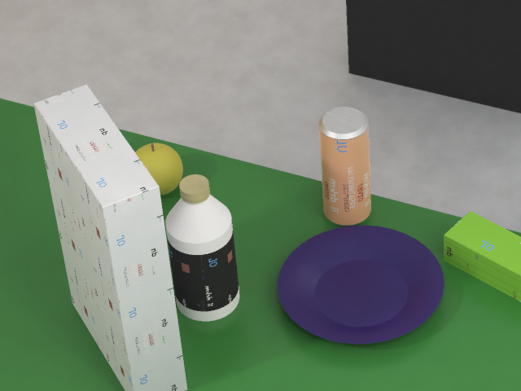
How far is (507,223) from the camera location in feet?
10.89

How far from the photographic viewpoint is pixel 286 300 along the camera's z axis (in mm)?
1877

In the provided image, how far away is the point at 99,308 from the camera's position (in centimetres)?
179.0

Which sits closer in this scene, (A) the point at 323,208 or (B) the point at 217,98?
(A) the point at 323,208

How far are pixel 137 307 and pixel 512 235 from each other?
432 millimetres

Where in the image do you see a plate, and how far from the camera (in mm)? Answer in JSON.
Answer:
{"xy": [361, 284], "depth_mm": 1906}

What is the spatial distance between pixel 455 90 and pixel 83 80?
0.77 meters

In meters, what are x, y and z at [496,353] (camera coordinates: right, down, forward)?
(0.242, 0.162, 1.826)

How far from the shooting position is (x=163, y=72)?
3.72 m

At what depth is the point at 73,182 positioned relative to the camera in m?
1.69

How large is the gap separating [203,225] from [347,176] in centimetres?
19.8

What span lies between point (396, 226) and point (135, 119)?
1699 millimetres

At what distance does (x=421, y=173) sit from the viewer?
3.44m

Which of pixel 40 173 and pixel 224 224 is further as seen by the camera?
pixel 40 173

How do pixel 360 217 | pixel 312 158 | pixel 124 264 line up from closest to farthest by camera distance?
pixel 124 264 < pixel 360 217 < pixel 312 158

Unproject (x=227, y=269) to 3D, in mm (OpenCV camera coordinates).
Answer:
(-34, 76, 1852)

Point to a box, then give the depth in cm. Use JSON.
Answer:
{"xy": [112, 241], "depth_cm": 164.4}

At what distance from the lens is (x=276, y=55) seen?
3.74 meters

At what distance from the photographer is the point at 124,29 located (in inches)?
151.15
